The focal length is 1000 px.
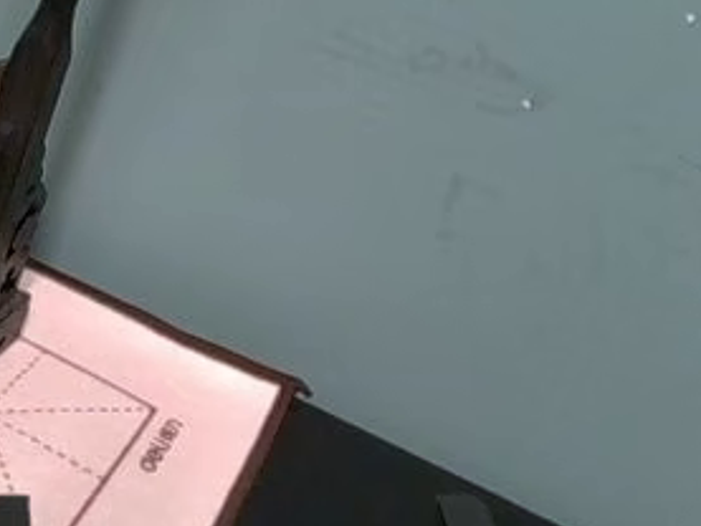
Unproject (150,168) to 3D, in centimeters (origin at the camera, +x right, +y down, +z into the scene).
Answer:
(-8.6, -4.1, 41.8)

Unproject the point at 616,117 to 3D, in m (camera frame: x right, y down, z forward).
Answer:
(0.097, -0.055, 0.390)

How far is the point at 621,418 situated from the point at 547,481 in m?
0.042

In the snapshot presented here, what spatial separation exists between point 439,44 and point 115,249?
0.537ft

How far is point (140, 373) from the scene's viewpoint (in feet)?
1.306

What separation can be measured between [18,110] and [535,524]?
0.273m

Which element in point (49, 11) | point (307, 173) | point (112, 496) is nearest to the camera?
point (49, 11)

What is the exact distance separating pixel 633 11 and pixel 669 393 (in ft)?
0.507

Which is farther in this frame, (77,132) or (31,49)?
(77,132)

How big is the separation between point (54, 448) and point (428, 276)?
6.62 inches

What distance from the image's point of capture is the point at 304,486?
15.17 inches

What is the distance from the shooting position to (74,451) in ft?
1.131

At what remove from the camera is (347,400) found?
1.462ft

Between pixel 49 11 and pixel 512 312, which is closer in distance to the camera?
pixel 49 11

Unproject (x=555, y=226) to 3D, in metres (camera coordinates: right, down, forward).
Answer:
(0.078, -0.015, 0.409)

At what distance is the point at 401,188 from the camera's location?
41.0 centimetres

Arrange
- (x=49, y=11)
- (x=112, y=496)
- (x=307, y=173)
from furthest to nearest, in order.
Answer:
(x=307, y=173) > (x=112, y=496) > (x=49, y=11)

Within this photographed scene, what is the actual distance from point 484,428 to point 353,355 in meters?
0.063

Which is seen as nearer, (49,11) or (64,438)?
(49,11)

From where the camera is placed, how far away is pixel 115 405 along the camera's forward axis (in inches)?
14.77

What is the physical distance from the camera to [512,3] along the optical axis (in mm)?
379

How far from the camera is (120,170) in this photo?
0.420m

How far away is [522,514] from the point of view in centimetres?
43.3
